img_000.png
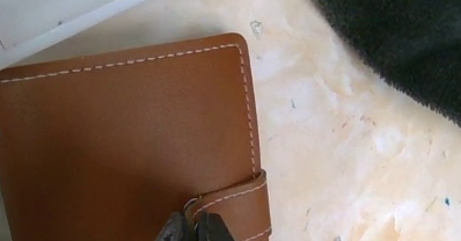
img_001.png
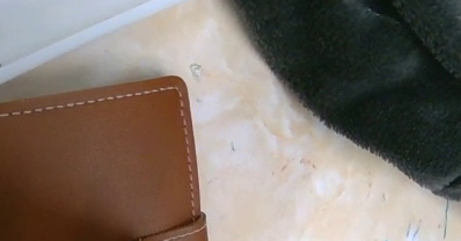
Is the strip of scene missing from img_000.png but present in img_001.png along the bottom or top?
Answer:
top
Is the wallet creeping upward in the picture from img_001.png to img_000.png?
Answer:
yes
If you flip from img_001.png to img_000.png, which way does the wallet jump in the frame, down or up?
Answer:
up
